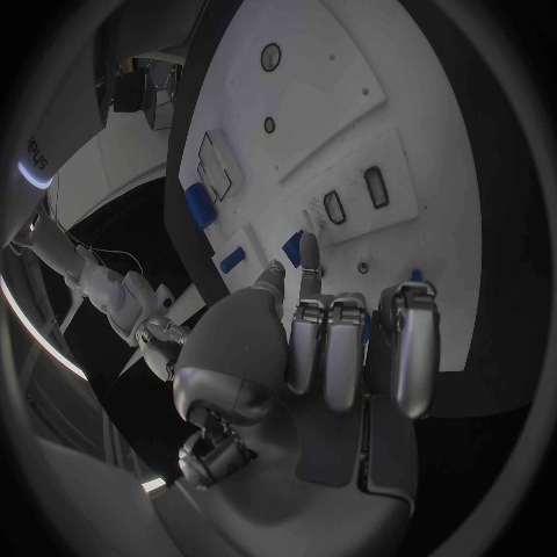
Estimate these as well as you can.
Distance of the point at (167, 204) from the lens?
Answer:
about 40.2 cm
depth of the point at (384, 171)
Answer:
about 8.2 cm
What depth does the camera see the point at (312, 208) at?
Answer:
about 13.0 cm
